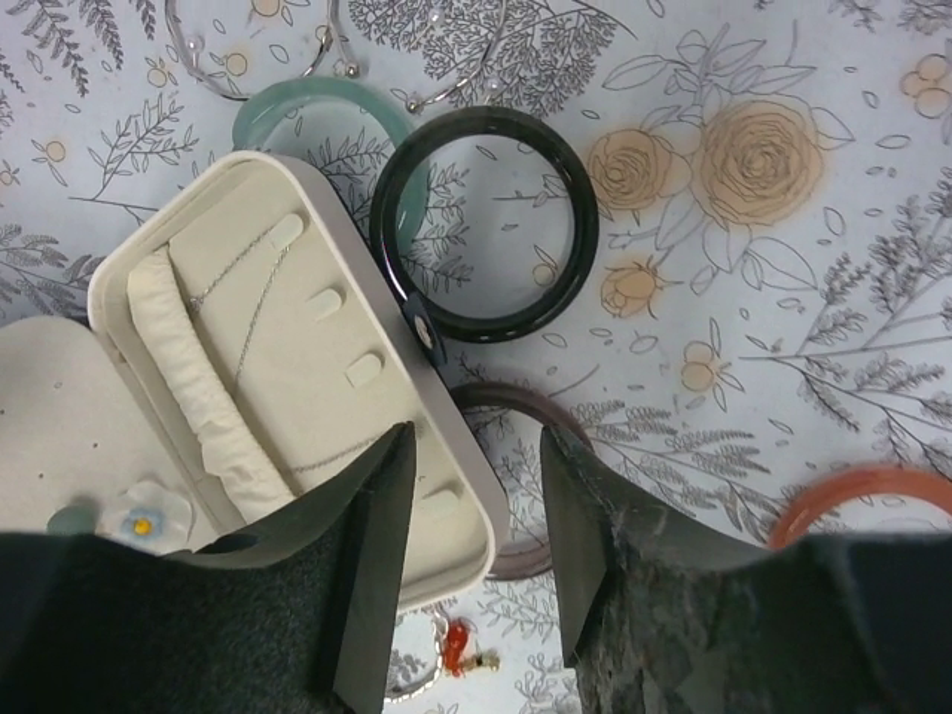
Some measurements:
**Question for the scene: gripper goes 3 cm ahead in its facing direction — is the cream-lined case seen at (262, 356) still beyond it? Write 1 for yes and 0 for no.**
1

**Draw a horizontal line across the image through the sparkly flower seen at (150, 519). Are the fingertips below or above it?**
The fingertips appear above the sparkly flower seen at (150, 519) in the image.

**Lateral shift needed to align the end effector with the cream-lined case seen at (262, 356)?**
77 mm left to line up with the cream-lined case seen at (262, 356).

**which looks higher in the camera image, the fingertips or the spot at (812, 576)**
The fingertips are higher in the camera image.

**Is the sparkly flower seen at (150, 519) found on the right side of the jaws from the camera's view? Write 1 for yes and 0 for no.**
0

